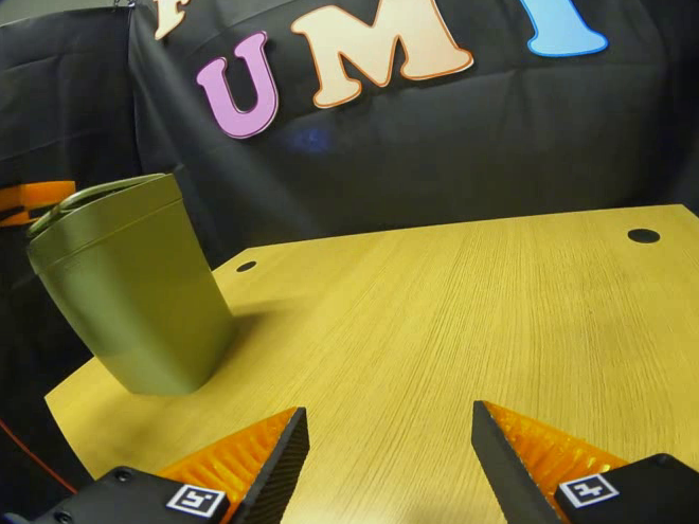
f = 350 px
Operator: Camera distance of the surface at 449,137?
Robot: 62.4 centimeters or so.
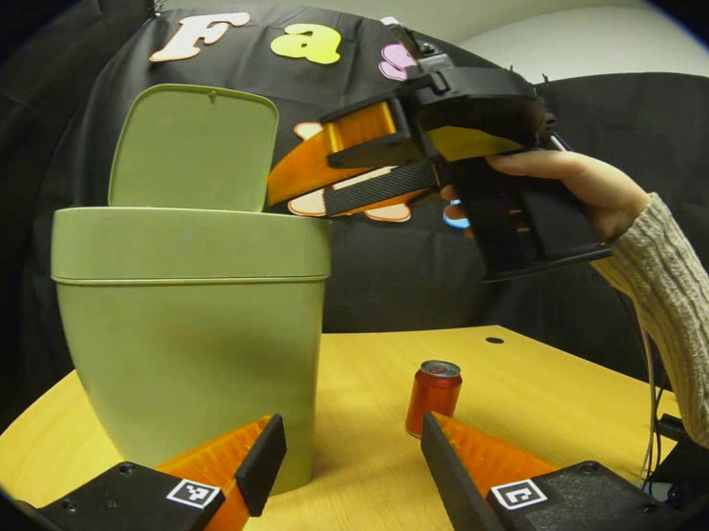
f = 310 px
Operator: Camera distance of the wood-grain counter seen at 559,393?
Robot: 46.1 centimeters or so.
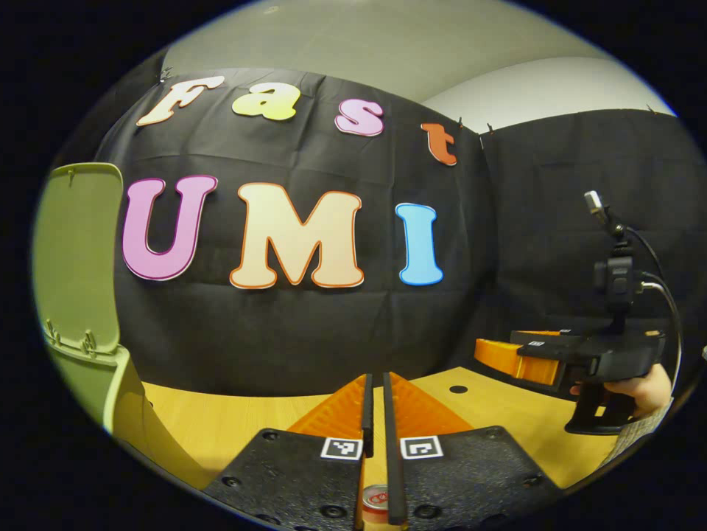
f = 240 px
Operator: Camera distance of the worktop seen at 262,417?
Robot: 38.3 centimeters or so.
